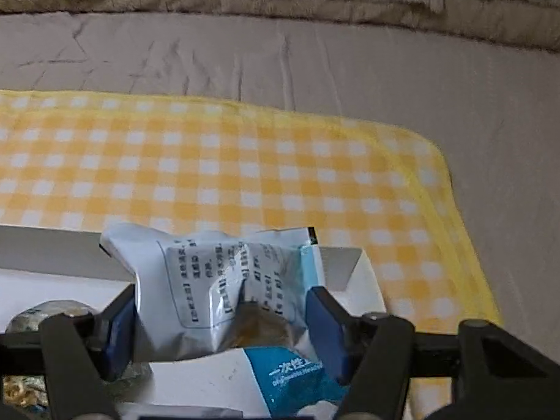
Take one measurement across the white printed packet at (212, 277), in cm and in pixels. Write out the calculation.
True size ~ 3.6 cm
Opposite edges: (212, 231), (212, 352)
Apparent size = 352 - 231 = 121 px
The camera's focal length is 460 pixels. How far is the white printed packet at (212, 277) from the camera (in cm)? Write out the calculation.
Depth = focal length * true size / apparent size = 460 * 3.6 / 121 = 13.7 cm
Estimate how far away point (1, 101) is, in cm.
51.1
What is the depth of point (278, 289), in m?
0.133
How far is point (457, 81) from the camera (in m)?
0.643
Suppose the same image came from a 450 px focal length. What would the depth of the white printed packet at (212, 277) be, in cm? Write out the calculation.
Depth = focal length * true size / apparent size = 450 * 3.6 / 121 = 13.4 cm
